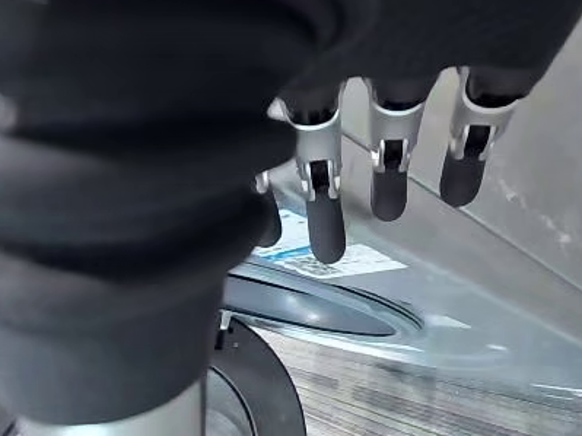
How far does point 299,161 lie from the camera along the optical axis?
0.137m

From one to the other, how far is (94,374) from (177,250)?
26mm

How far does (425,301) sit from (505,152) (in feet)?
0.332

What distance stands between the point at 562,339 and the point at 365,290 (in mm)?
142

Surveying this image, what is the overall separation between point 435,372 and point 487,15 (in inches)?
32.85

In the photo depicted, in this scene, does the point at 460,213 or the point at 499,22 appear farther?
the point at 460,213

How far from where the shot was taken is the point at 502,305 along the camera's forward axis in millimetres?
265

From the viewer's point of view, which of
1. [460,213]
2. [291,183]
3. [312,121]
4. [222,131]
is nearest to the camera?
[222,131]

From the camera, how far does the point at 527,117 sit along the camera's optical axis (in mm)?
291

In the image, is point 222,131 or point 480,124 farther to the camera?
point 480,124

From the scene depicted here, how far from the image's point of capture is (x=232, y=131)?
2.51 inches

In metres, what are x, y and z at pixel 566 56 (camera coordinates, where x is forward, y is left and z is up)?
(0.323, -0.186, 0.108)

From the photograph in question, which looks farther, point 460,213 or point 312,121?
point 460,213

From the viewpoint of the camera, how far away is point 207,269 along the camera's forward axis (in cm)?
7.0

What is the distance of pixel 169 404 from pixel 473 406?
78.0cm

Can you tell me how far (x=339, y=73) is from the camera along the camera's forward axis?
0.282ft

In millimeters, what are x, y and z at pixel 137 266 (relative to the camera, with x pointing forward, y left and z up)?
(62, 20, -7)

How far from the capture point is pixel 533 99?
0.970ft

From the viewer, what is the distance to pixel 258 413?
1.711 feet

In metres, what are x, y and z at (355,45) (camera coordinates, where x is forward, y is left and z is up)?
(0.080, -0.011, 0.028)

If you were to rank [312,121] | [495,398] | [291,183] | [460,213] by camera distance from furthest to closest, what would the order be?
1. [495,398]
2. [460,213]
3. [291,183]
4. [312,121]

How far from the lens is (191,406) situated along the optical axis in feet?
0.285

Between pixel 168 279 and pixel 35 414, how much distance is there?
3.7 centimetres
